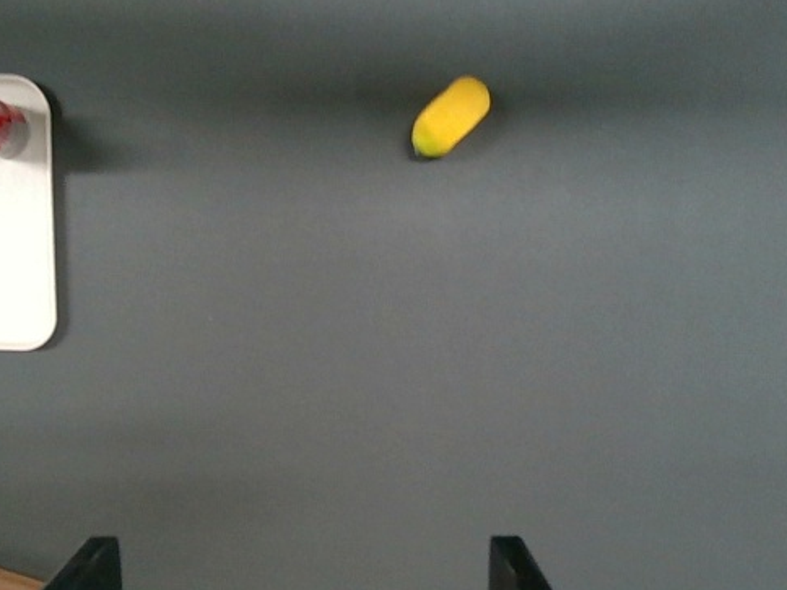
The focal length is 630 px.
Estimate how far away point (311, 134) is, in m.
0.620
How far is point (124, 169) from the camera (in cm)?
62.0
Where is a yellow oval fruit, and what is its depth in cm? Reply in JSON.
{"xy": [457, 108], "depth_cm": 57.1}
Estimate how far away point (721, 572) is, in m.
0.693
